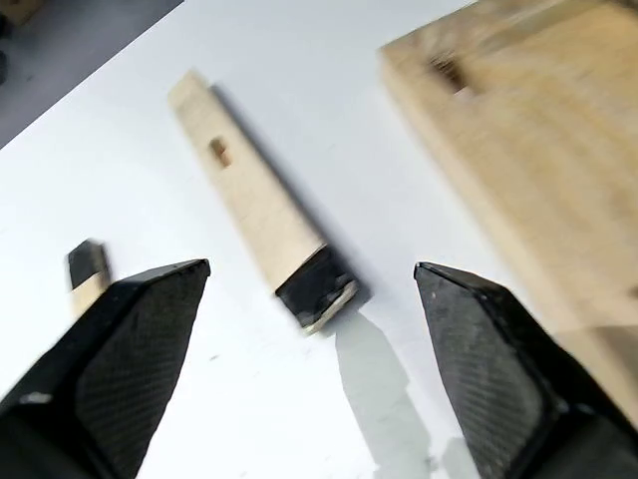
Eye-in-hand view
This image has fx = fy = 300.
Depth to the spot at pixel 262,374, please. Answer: Somewhere near 15.0 centimetres.
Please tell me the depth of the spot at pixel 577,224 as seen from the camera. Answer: Around 11.8 centimetres.
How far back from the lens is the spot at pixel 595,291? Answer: About 10.9 centimetres.
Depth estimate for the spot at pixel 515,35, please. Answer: Depth: 15.2 centimetres.
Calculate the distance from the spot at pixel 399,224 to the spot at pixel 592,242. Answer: Just about 7.6 centimetres.
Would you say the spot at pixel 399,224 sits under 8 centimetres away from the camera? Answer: No
